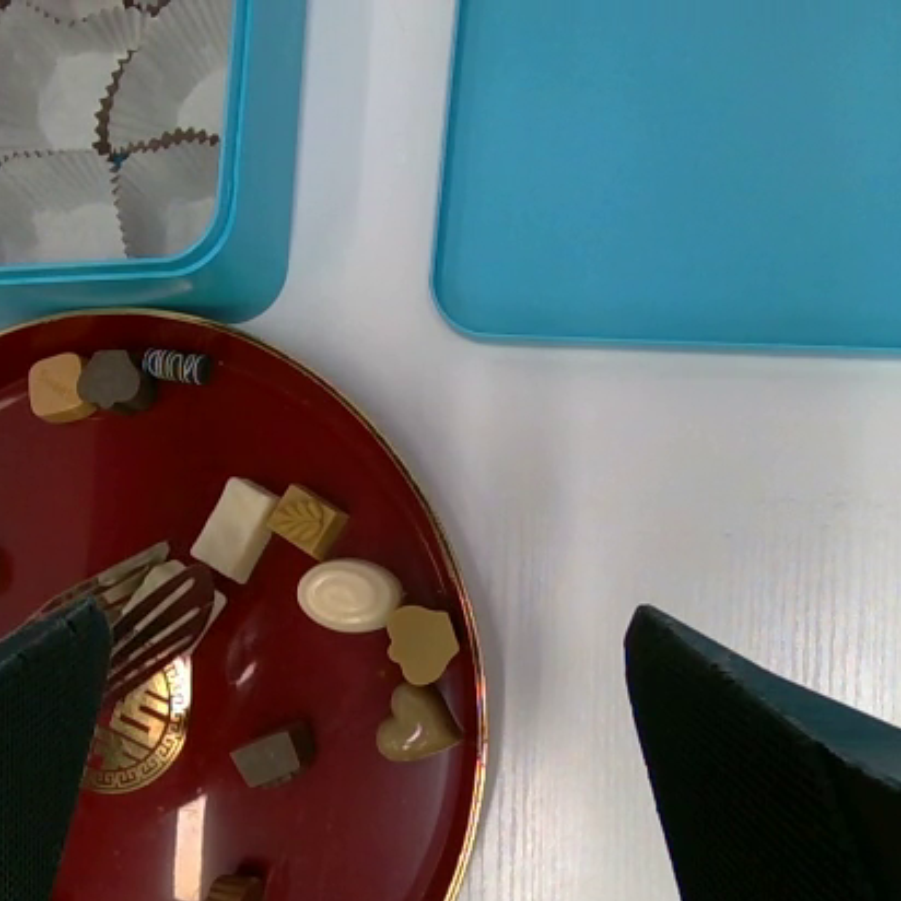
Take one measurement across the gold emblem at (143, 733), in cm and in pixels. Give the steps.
True size ≈ 5.8 cm
Edges: (89, 788), (190, 687)
Apparent size = √((190 − 89)² + (788 − 687)²) = 143 px
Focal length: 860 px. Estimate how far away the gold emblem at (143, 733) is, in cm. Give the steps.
Depth = focal length × true size ÷ apparent size = 860 × 5.8 ÷ 143 = 34.9 cm
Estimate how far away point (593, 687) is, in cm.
29.6
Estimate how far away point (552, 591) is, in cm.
30.2
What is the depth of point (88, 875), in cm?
33.2
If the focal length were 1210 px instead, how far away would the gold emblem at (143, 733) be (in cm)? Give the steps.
Depth = focal length × true size ÷ apparent size = 1210 × 5.8 ÷ 143 = 49.1 cm
